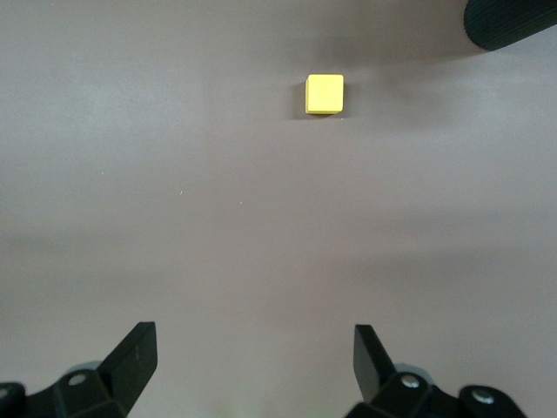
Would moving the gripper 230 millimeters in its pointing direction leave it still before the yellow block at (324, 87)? yep
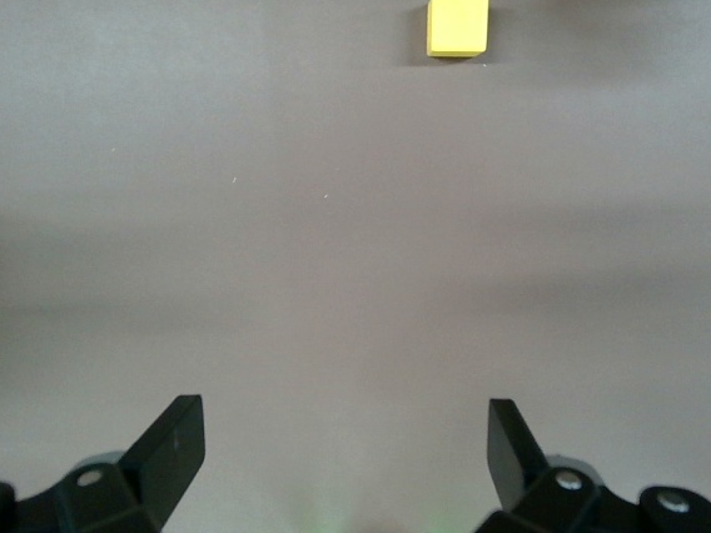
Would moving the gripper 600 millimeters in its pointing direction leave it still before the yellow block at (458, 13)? nope
